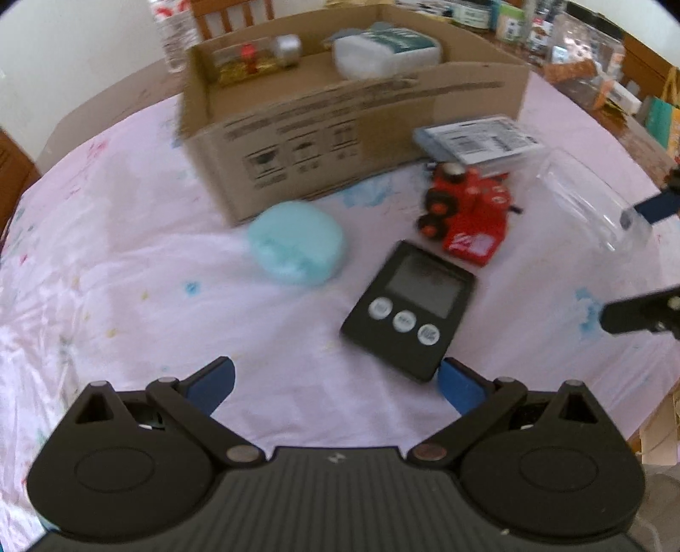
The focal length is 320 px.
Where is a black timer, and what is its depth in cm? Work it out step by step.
Position in the image: (407, 317)
Endpoints: (369, 285), (454, 332)
Size in pixels = √((454 − 369)² + (332 − 285)²) = 97 px
Actual size ≈ 5.0 cm
Depth = focal length × actual size / size in pixels = 320 × 5.0 / 97 = 16.5 cm
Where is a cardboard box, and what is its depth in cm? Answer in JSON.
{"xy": [296, 133], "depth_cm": 15.8}
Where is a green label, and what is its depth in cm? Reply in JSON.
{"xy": [400, 41], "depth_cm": 21.3}
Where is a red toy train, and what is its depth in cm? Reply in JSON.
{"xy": [466, 207], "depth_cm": 14.4}
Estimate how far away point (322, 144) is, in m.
0.171
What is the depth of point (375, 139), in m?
0.183
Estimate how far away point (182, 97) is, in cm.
16.7
